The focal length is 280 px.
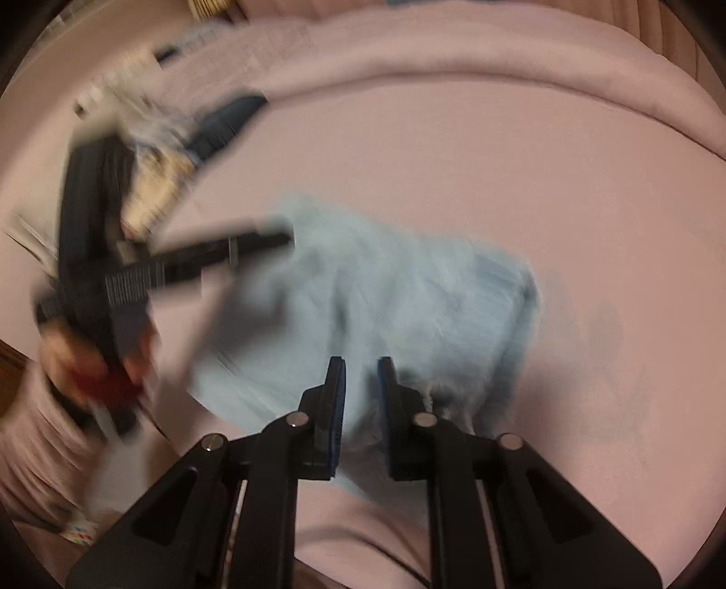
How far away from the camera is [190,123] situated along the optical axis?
57.9 cm

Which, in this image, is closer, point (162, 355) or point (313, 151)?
point (162, 355)

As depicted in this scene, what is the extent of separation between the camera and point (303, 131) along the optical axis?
40.6cm

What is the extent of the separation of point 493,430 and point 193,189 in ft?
2.000

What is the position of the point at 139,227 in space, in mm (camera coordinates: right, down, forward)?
(-480, -151, 437)

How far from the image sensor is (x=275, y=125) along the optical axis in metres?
0.474

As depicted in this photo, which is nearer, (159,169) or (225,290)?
(225,290)

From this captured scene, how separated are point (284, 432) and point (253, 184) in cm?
38.1

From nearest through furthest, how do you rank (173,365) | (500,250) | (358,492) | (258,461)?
1. (258,461)
2. (358,492)
3. (500,250)
4. (173,365)

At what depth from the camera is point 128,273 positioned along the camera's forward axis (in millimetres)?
87

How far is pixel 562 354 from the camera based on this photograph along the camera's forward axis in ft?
0.470

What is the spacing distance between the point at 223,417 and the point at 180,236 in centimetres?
32.8

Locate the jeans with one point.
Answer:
(399,295)

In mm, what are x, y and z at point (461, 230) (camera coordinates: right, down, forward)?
(79, -55, 211)

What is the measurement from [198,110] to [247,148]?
18.11 inches

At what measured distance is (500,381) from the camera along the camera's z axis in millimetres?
153

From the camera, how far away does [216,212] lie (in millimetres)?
366

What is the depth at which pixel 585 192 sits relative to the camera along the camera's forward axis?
18.5 centimetres
